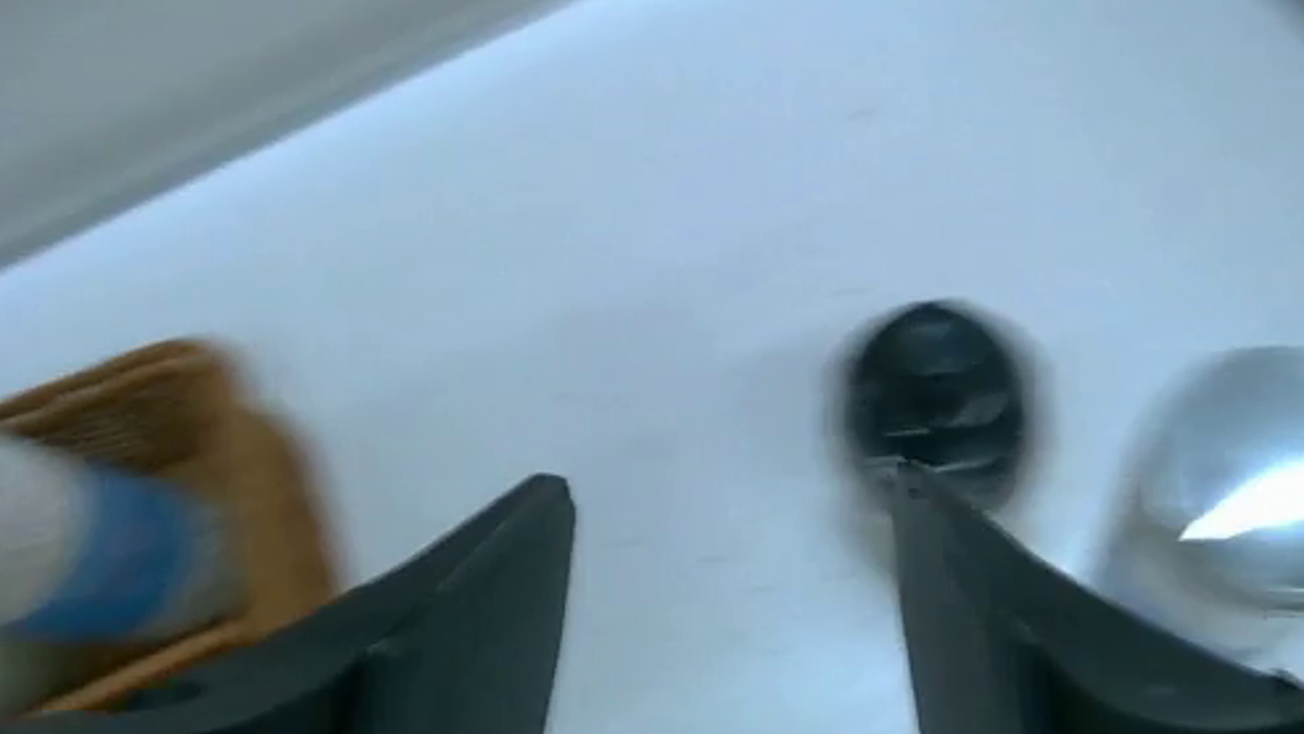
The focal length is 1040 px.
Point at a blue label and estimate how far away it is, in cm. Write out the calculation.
Pixel: (135, 561)
Opposite edges: (78, 638), (162, 483)
Span in the image = √((162 − 78)² + (638 − 483)²) = 176 px
Actual span ≈ 6.0 cm
Depth = focal length × actual span / span in the image = 1040 × 6.0 / 176 = 35.5 cm
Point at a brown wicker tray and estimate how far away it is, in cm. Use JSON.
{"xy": [159, 410], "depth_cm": 41.5}
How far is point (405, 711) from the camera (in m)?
0.095
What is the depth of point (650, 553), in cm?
39.7
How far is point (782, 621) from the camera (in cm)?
37.7
